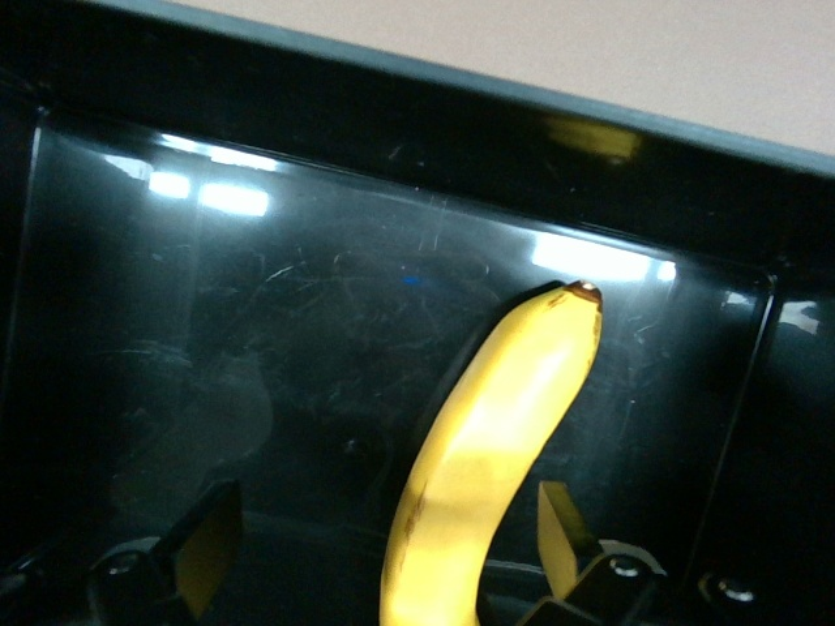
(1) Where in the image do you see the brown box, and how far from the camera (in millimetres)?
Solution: No brown box in this image
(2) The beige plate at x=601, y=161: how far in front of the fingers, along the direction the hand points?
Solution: Can't see any beige plate
